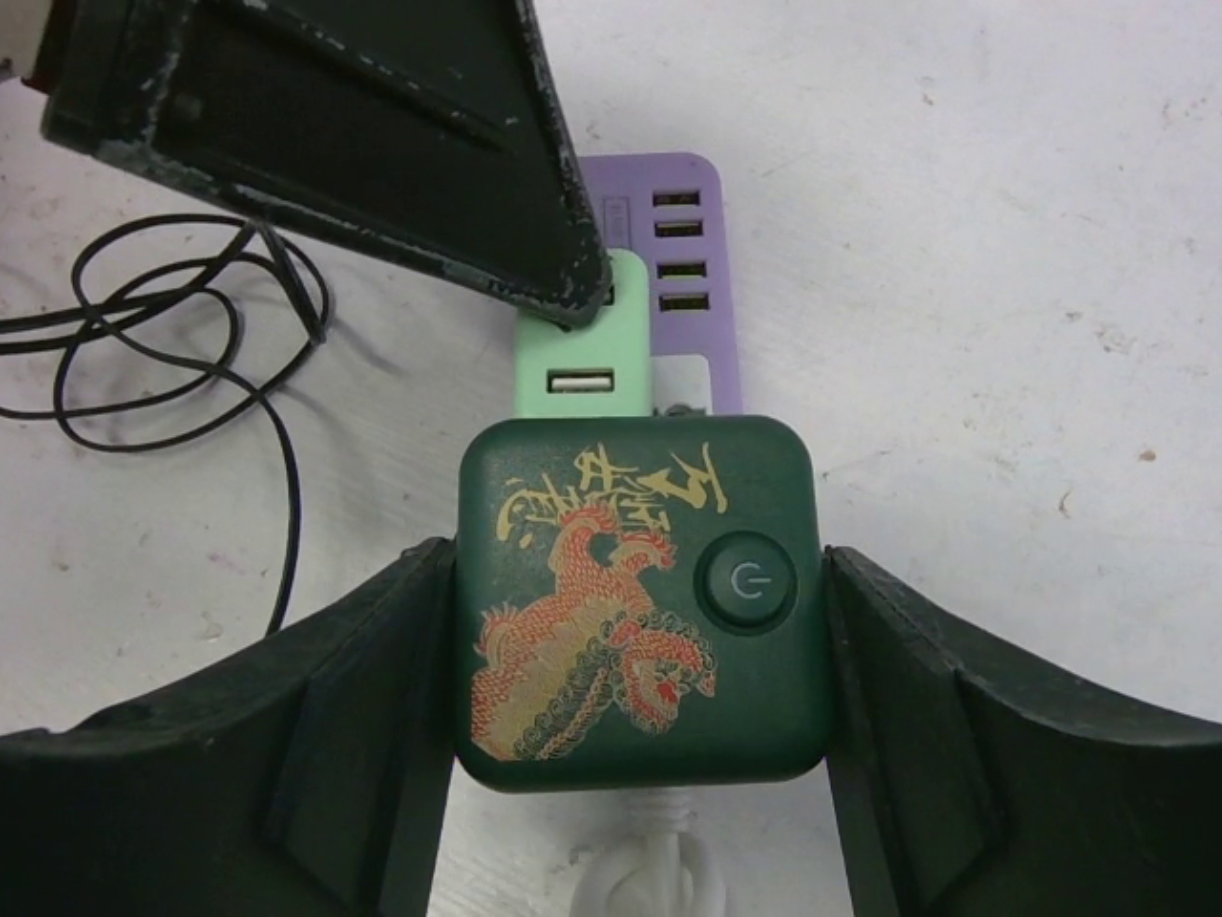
If a function returns true when its first argument is nearer the camera, does `check(the dark green cube adapter, the purple socket strip)` return true?
yes

Using top-left origin pixel coordinates, which of the purple socket strip or the dark green cube adapter has the maximum vertical coordinate?
the dark green cube adapter

